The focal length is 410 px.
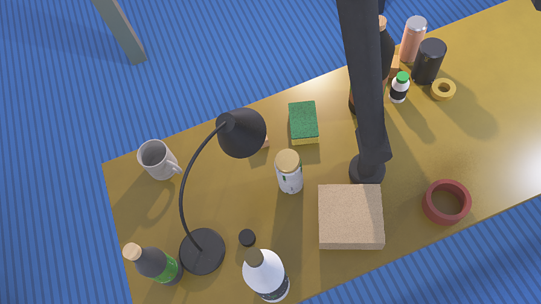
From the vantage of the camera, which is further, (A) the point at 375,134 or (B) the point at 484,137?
(B) the point at 484,137

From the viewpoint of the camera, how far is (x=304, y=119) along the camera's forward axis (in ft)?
3.489

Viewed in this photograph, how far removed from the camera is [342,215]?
919 millimetres

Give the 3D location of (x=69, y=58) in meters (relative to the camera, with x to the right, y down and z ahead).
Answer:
(-1.136, -0.526, 2.314)

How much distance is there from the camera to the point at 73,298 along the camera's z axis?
1.711 metres

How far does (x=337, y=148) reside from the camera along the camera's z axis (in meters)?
1.060

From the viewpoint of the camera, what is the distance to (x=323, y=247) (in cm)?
93.4

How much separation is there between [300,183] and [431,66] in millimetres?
446

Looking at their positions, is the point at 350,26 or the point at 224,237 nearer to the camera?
the point at 350,26

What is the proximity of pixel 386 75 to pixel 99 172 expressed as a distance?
4.976 ft

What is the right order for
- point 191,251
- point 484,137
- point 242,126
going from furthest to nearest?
point 484,137
point 191,251
point 242,126

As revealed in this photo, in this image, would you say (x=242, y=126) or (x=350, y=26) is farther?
(x=242, y=126)

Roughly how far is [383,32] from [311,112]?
296 mm

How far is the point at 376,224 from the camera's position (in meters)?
0.901

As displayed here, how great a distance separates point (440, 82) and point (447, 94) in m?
0.039

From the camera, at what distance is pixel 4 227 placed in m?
1.893

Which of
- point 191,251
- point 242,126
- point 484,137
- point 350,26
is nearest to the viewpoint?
point 350,26

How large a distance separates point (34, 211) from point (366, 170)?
1.651 meters

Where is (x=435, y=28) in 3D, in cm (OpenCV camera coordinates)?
(85.2, -63.9, 212.3)

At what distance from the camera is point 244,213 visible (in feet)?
3.312

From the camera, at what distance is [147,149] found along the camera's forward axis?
105.5cm

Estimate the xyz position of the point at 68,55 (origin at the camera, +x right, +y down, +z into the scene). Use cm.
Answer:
(-114.5, -55.0, 232.7)

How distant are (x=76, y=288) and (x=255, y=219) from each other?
114.3cm
